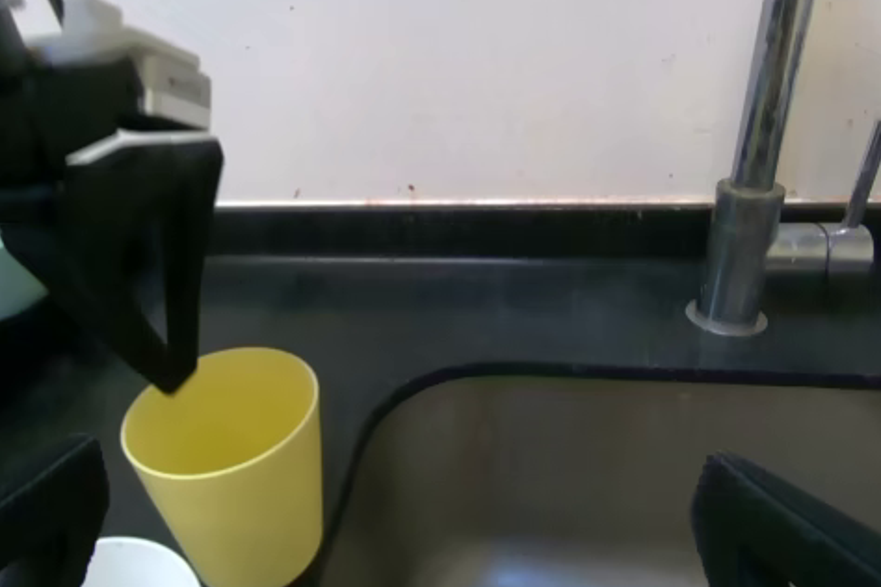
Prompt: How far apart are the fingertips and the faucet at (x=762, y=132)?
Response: 12.8 in

